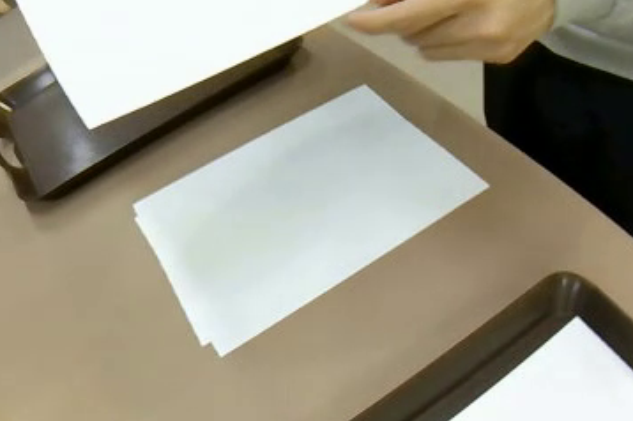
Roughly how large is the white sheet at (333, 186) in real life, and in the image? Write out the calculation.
True size ≈ 29.6 cm
Edges: (172, 284), (422, 133)
Size in pixels = sqrt((422 - 172)^2 + (284 - 133)^2) = 292 px
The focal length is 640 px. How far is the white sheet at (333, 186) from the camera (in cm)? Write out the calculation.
Depth = focal length * true size / size in pixels = 640 * 29.6 / 292 = 64.9 cm
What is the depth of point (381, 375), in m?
0.489
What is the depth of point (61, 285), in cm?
64.2
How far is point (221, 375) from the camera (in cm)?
52.9
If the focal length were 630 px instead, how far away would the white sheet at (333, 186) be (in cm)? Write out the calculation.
Depth = focal length * true size / size in pixels = 630 * 29.6 / 292 = 63.9 cm
